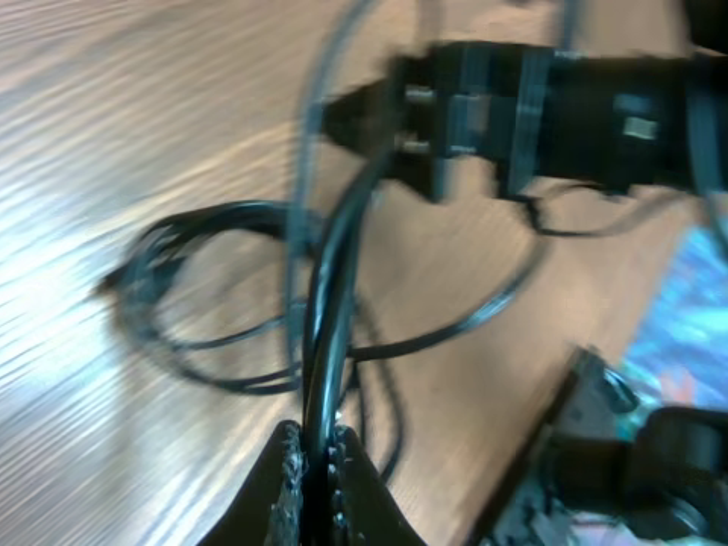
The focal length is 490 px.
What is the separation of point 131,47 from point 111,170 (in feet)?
0.331

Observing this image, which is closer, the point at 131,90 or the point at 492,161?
the point at 492,161

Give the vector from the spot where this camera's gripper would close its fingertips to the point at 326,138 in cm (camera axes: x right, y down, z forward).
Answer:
(-1.1, -10.3, 15.9)

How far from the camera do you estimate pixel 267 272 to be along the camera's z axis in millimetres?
369

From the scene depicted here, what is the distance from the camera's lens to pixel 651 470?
13.89 inches

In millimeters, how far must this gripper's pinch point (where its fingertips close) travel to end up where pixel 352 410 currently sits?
297

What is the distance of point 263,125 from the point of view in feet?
1.304

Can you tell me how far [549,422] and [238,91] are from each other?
41.1 centimetres

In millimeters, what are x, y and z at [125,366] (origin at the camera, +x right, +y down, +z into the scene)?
(-150, 58, 297)

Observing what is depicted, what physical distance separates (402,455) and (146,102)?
335 millimetres

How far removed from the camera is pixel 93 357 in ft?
0.941

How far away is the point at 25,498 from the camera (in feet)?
0.826

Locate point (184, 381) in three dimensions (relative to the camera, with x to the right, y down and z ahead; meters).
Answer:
(-0.118, 0.071, 0.315)

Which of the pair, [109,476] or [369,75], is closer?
[109,476]

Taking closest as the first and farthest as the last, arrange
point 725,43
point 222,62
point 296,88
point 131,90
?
point 725,43 → point 131,90 → point 222,62 → point 296,88

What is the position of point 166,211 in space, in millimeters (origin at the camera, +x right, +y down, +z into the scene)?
(-138, -43, 334)

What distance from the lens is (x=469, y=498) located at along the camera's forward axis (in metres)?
0.429

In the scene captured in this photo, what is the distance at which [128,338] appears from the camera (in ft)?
0.988

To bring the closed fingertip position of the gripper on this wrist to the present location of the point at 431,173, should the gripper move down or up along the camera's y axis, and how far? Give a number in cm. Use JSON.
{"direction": "up", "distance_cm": 7.7}

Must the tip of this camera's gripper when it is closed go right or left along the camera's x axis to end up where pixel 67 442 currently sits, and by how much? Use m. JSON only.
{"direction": "left", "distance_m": 0.162}

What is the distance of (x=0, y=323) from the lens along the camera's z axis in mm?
263

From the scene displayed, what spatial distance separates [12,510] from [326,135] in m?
0.260

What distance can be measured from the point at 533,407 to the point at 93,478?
1.299 ft

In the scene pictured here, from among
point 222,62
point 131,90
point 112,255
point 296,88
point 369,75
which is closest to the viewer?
point 112,255

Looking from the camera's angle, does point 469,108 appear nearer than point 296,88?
Yes

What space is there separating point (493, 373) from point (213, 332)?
0.277 meters

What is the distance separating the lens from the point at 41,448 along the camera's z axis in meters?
0.261
